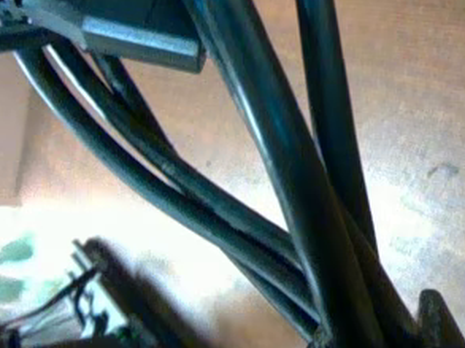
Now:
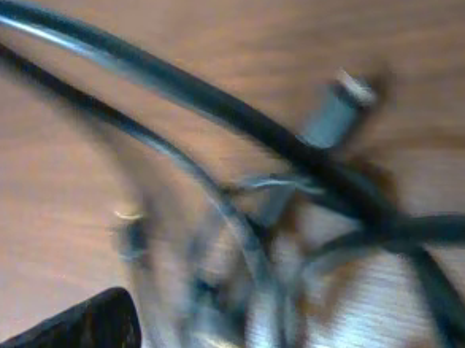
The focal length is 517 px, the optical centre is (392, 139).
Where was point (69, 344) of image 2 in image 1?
on the gripper
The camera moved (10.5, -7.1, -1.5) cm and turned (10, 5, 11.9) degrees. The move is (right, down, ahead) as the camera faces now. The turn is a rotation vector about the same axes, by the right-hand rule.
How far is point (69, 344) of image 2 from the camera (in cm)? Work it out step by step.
Match in image 1: it moves with the camera, so can't triangulate
Estimated depth ~ 7.4 cm
